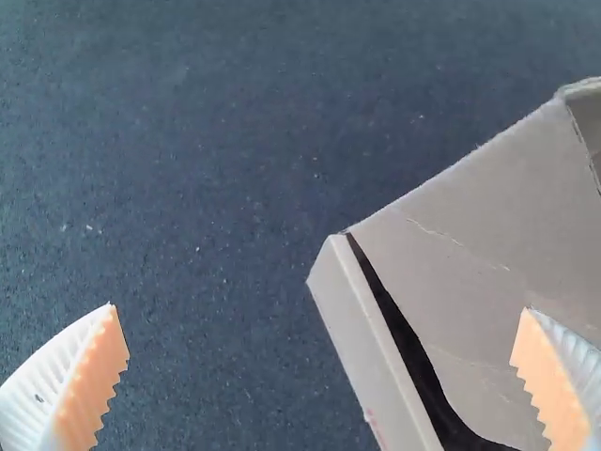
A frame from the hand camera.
Input: Find the distance between the spot at pixel (23, 103) and the camera. Reply in plain English.
Output: Close to 274 millimetres.
Input: What is the direct line distance between the spot at pixel (34, 190) and the spot at pixel (196, 364)? Reply in plain English.
Output: Somewhere around 140 millimetres.
Input: Now determine: the spot at pixel (254, 263) or the spot at pixel (527, 112), which is farther from the camera? Reply in plain English.
Output: The spot at pixel (527, 112), it's more distant.
Input: Estimate the real-world distance between the spot at pixel (254, 263) and the spot at pixel (315, 160). Reply in plain English.
Output: Straight line: 68 millimetres.
Input: In this picture, how far from the camera is the spot at pixel (34, 190)? Reply in plain English.
Output: Roughly 259 millimetres from the viewpoint.
